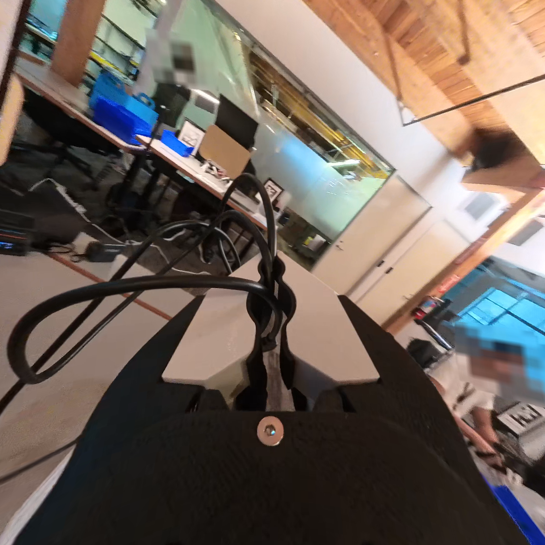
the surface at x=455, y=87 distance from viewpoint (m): 2.975
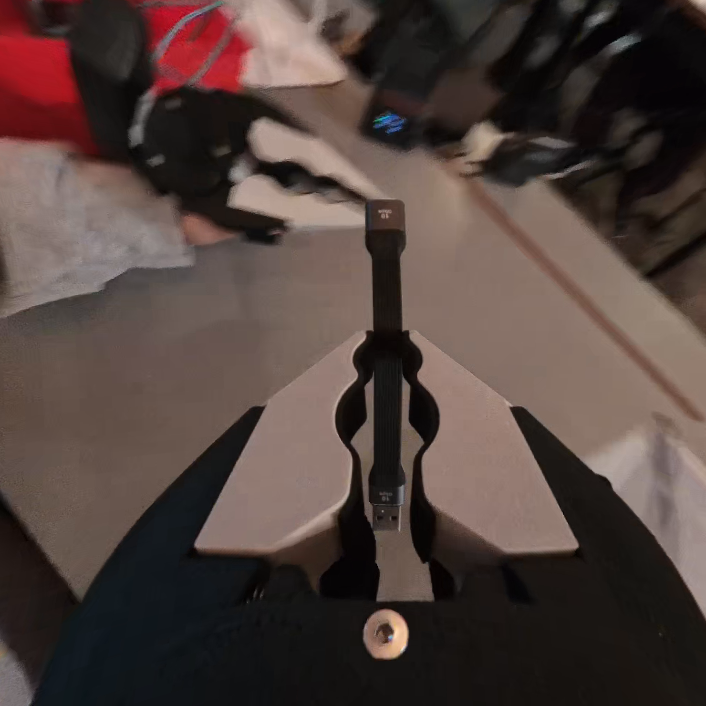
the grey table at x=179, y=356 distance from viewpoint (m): 0.325
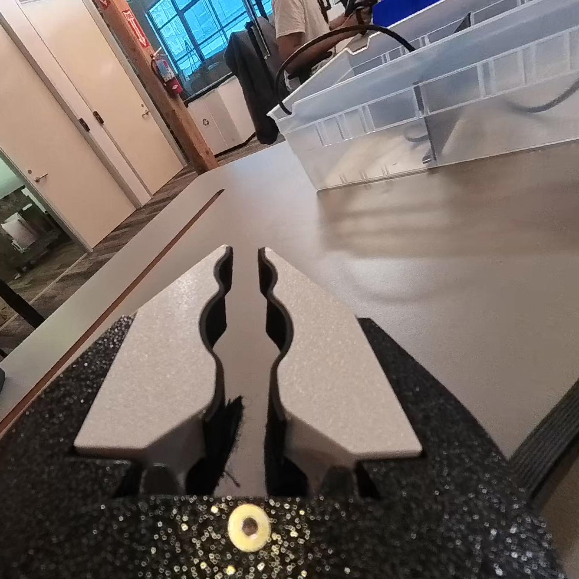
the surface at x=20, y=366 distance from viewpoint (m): 0.400
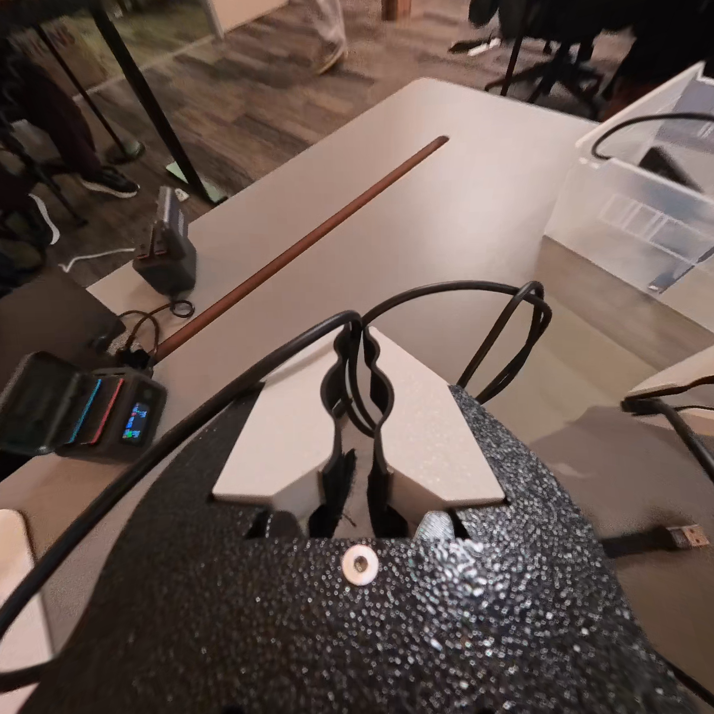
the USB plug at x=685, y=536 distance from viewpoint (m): 0.209
